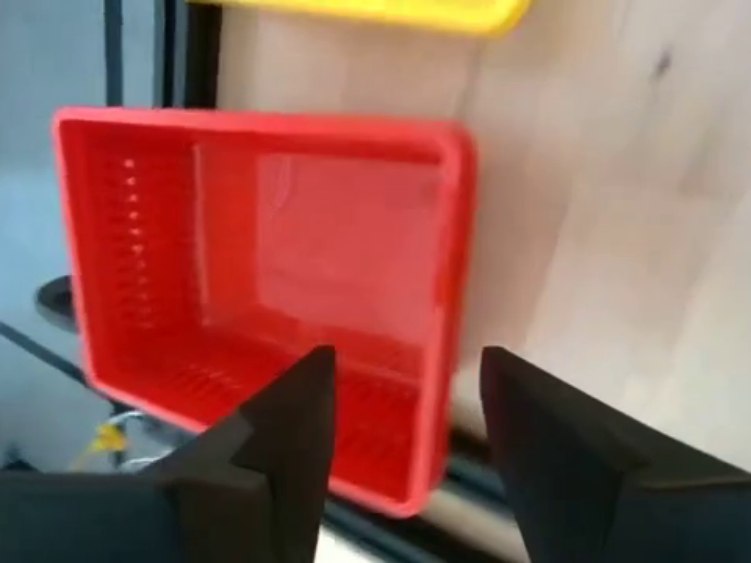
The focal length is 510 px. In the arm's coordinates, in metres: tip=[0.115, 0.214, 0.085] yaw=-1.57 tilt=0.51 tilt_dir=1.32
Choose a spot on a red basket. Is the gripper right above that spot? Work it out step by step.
Red basket: pixel (269, 294)
Spot straight below the gripper: (459, 332)
Error right in the picture ≈ -0.110 m
Error up in the picture ≈ -0.015 m, after correcting for the viewing angle (in raw pixels, the point is above the landing spot)
Picture right, in the arm's axes = (cos(yaw), sin(yaw)) = (cos(-1.57), sin(-1.57)) = (0.001, -1.000)
Picture up, in the arm's axes = (-sin(yaw), cos(yaw)) = (1.000, 0.001)
Move = error right * picture right + error up * picture up = -0.110 * (0.001, -1.000) + (-0.015) * (1.000, 0.001) = (-0.015, 0.110) m
Goal = tip + move = (0.115, 0.214) + (-0.015, 0.110) = (0.100, 0.324) m
Distance to move = sqrt((-0.015)^2 + 0.110^2) = 0.111 m
Lined up (within 0.02 m)? 0.111 >= 0.02, so no
